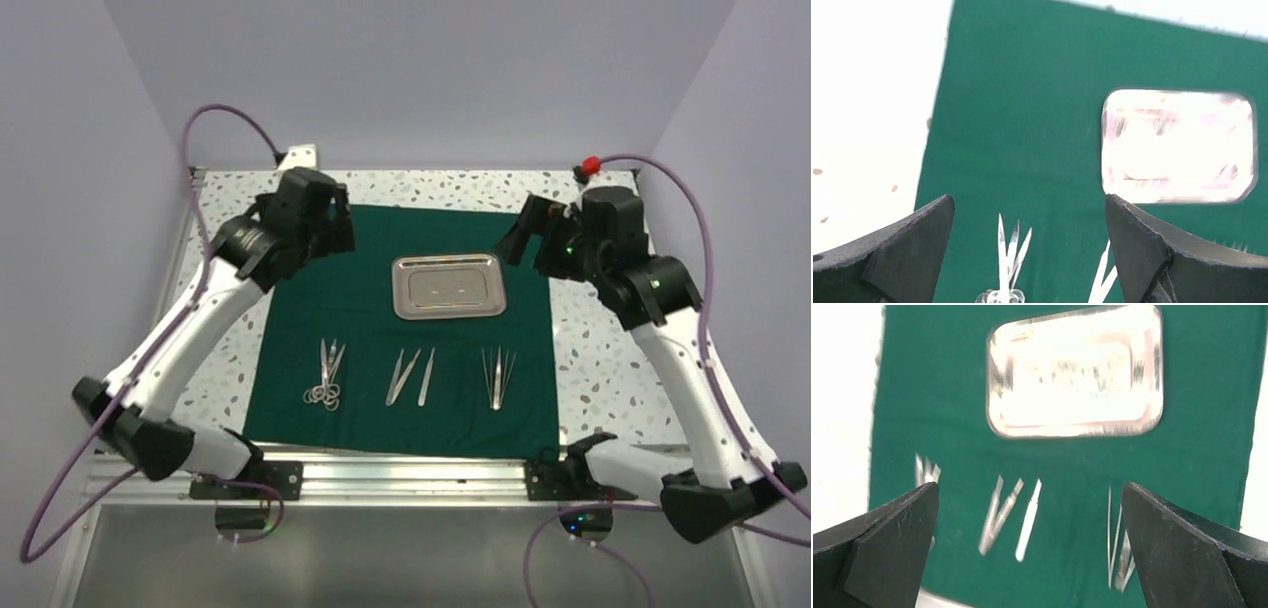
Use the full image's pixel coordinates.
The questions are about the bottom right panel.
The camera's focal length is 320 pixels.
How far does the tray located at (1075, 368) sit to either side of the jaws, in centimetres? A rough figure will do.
For the tray located at (1075, 368): 6 centimetres to the right.

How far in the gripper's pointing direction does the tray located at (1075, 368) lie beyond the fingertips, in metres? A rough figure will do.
About 0.29 metres.

